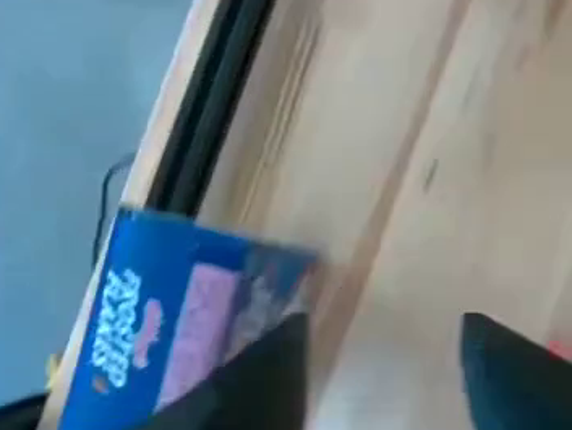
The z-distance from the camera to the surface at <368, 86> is 267 mm.
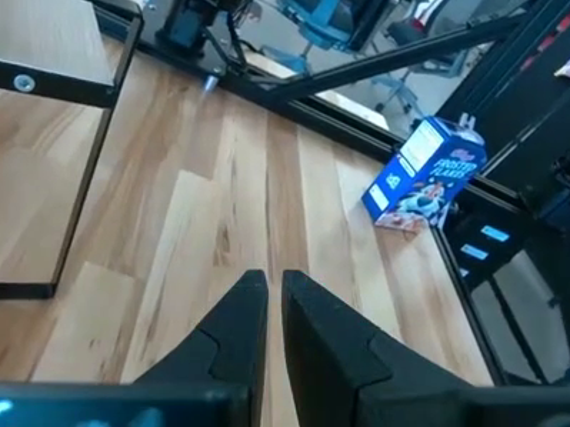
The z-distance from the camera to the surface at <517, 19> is 549 mm.
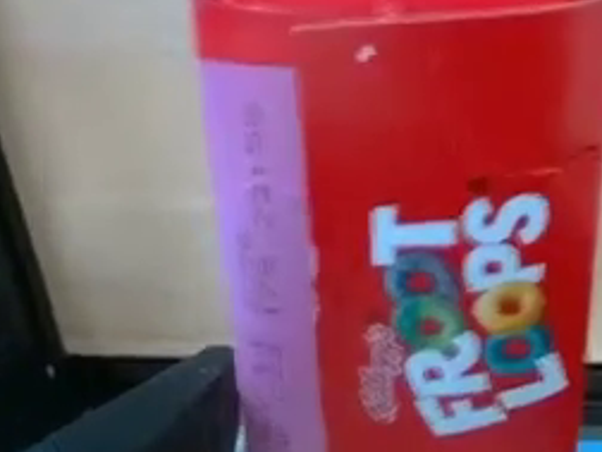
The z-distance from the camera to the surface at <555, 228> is 75 mm.
